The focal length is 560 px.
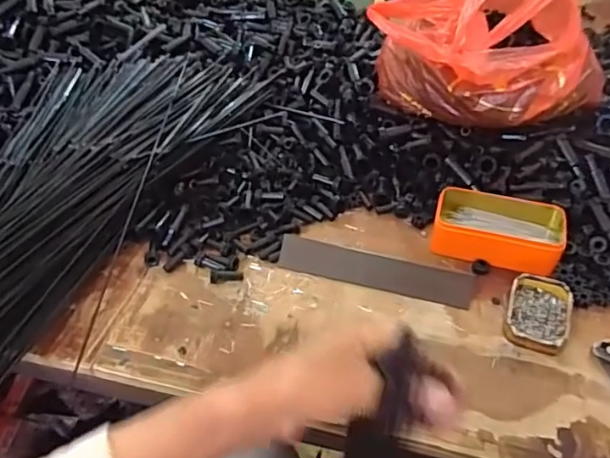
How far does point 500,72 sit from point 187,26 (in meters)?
0.576

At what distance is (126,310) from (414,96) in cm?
44.3

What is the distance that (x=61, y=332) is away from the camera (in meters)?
0.594

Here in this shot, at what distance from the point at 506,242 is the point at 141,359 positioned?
421mm

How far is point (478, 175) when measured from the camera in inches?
27.29

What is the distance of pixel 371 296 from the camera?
24.54 inches

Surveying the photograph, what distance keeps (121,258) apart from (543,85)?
53.1 cm

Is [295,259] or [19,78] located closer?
[295,259]

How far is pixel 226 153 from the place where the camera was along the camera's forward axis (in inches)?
29.38

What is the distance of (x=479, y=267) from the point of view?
2.116 ft

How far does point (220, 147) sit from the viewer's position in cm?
74.7

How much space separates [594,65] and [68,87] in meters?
0.726

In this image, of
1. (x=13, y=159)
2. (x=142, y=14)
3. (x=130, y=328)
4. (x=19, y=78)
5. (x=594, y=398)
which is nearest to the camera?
(x=594, y=398)

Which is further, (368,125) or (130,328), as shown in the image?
(368,125)

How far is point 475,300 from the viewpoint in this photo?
2.025 ft

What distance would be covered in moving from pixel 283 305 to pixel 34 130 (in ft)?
1.416

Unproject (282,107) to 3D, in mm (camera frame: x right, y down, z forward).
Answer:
(-31, -174, 799)

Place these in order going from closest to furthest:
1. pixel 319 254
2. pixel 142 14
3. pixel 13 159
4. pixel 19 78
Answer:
pixel 319 254 → pixel 13 159 → pixel 19 78 → pixel 142 14

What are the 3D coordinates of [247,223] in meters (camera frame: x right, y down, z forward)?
(-0.070, -0.007, 0.683)

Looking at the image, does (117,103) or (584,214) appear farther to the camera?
(117,103)

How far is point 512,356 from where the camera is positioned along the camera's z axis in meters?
0.569

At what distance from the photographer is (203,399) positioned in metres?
0.344

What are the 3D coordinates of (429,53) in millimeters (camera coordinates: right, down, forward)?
(152, -214, 684)
